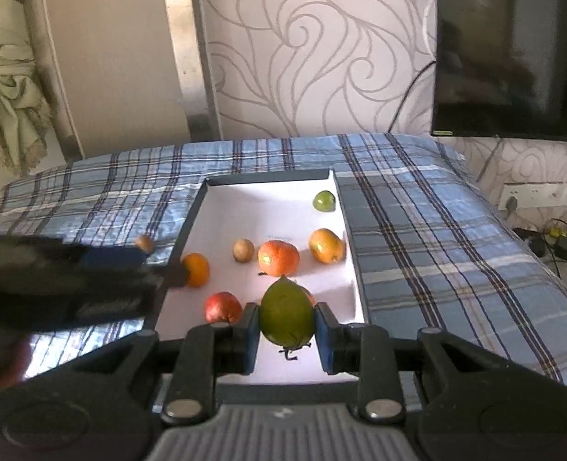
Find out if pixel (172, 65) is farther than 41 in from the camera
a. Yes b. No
b
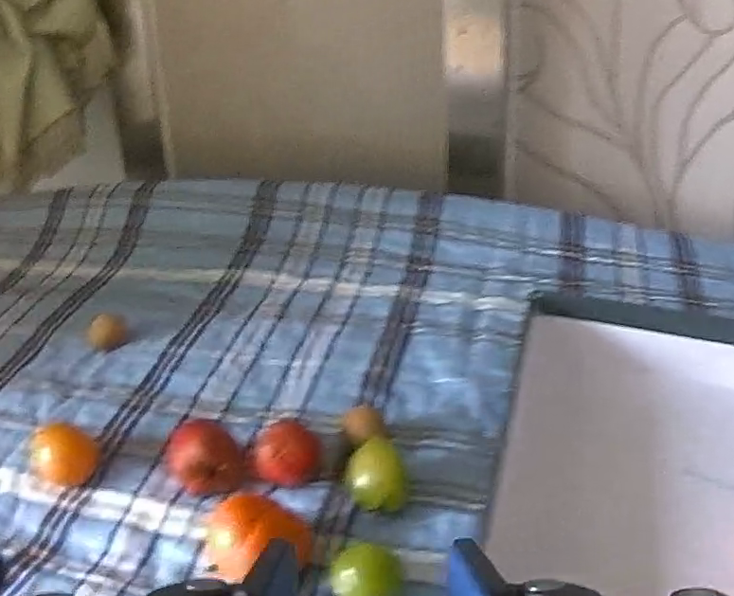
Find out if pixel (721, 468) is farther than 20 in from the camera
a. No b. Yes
a
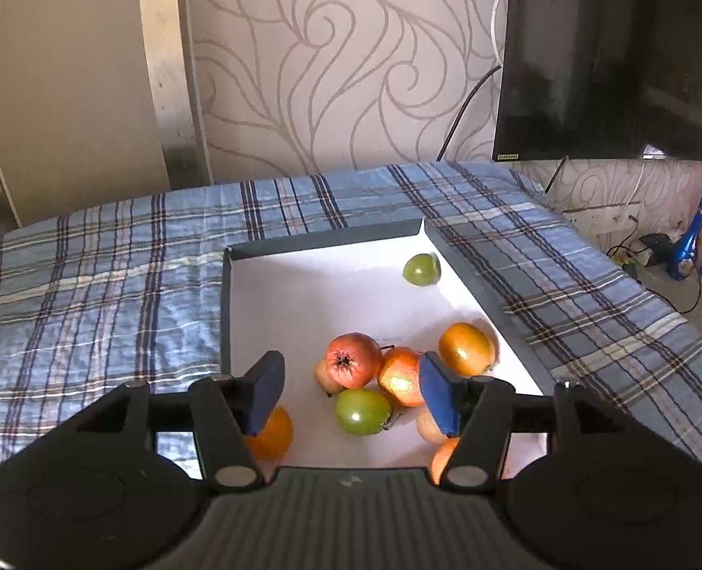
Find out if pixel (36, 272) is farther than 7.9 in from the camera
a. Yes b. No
a
